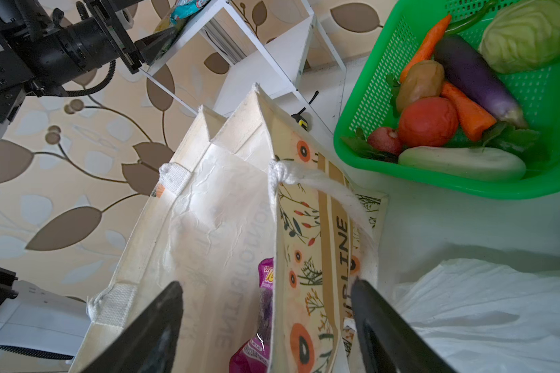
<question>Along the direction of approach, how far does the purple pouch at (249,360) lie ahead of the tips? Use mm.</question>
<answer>81 mm</answer>
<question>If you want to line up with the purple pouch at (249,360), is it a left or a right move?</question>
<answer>left</answer>
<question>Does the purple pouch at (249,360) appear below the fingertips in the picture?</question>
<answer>yes</answer>
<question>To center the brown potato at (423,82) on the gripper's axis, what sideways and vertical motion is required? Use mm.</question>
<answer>right by 250 mm, up by 33 mm</answer>
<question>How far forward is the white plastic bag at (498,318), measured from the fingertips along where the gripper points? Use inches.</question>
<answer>2.7 in</answer>
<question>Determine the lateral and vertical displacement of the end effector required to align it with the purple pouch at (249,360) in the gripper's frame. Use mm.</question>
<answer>left by 20 mm, down by 230 mm</answer>
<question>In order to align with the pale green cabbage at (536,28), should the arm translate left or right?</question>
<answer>right</answer>
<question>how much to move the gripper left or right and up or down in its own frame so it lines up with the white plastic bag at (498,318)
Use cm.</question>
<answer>right by 22.4 cm, down by 13.7 cm</answer>
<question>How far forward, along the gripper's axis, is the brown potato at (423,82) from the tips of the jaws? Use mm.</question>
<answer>312 mm</answer>
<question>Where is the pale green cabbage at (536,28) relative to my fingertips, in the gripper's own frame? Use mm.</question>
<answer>right by 324 mm, up by 101 mm, forward by 245 mm</answer>
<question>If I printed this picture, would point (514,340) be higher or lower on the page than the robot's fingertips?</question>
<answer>lower</answer>
